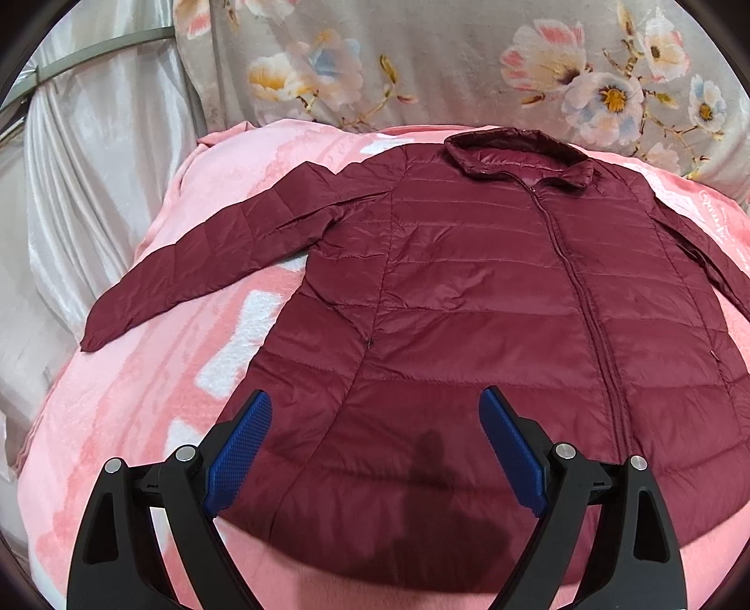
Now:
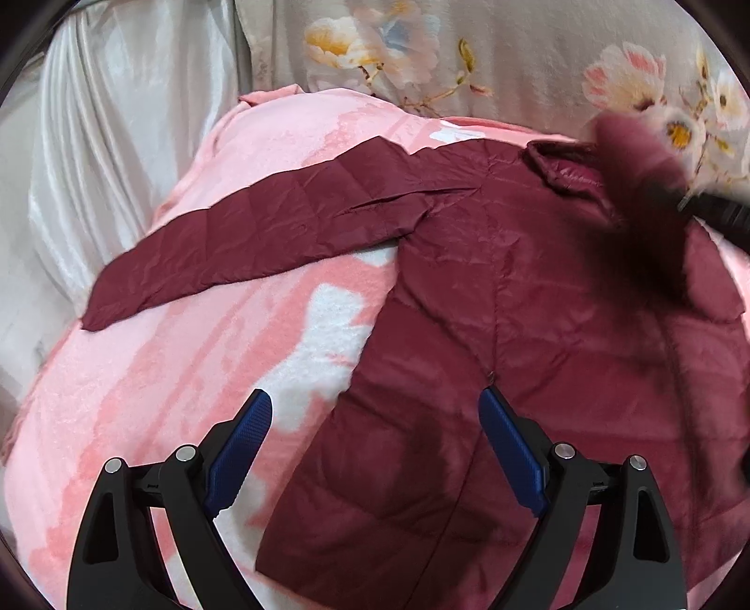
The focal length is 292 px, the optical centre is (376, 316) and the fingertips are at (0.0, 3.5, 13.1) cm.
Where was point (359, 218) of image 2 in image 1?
[282, 235]
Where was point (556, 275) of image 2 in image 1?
[449, 252]
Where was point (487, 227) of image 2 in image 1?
[390, 223]
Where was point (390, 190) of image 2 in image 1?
[309, 208]
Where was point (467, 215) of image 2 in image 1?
[372, 216]
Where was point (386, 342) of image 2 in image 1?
[283, 323]
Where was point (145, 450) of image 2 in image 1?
[128, 428]
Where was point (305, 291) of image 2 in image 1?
[240, 298]
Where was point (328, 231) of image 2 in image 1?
[259, 249]
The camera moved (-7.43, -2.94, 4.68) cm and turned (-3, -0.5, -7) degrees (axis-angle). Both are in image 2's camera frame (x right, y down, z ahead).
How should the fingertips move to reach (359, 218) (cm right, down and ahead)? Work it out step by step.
Same point in image 1: (282, 235)
Lens distortion: too large to triangulate
Depth ≈ 25.8 cm
Right of the camera ≈ -1.6 cm
Down from the camera ≈ -9.0 cm
From the fingertips = (right, down, depth) - fingertips = (-1.6, -9.0, 25.8) - (0.0, 3.5, 13.1) = (-1.6, -12.5, 12.7) cm
Between the fingers? no
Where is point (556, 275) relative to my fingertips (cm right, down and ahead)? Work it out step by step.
Same point in image 1: (449, 252)
Lens distortion: too large to triangulate
Depth ≈ 20.8 cm
Right of the camera ≈ 15.0 cm
Down from the camera ≈ -3.4 cm
From the fingertips = (right, down, depth) - fingertips = (15.0, -3.4, 20.8) - (0.0, 3.5, 13.1) = (15.0, -6.9, 7.7) cm
Between the fingers? no
